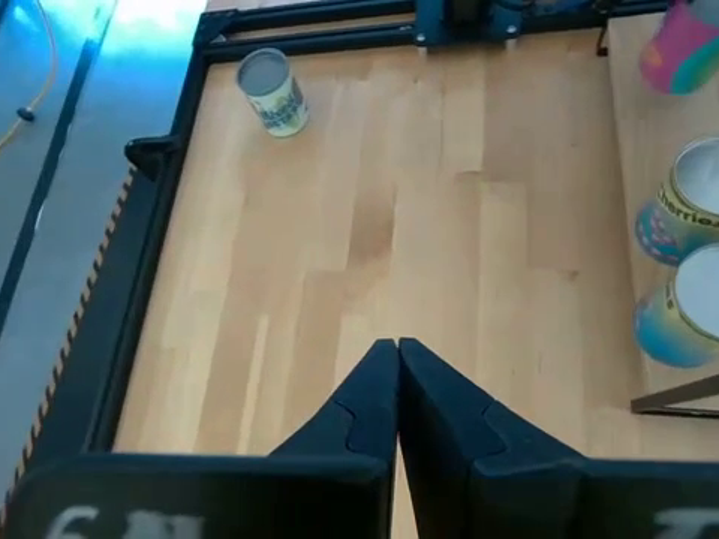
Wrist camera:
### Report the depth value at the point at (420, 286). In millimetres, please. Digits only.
510

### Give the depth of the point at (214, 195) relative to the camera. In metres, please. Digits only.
0.613

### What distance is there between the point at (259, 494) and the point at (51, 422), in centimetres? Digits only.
179.3

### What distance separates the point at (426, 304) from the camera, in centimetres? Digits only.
50.2

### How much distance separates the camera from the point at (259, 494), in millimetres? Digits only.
35

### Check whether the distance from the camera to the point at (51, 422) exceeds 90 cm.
Yes

